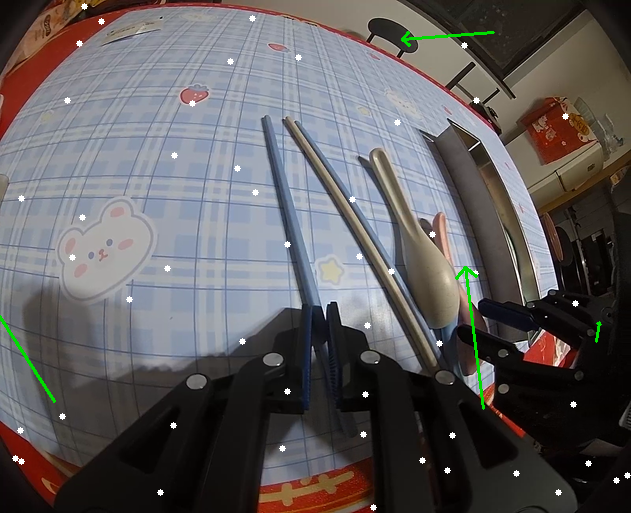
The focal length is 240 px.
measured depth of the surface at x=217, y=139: 5.7 in.
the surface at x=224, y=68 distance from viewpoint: 6.8 in.
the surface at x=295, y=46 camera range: 9.5 in.
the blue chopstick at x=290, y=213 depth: 5.7 in.
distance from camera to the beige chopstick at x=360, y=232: 6.2 in.
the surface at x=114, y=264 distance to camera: 3.7 in.
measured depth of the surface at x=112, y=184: 4.1 in.
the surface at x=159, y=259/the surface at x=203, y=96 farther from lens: The surface at x=203, y=96.
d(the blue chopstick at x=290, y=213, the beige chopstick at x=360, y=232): 1.9 in.
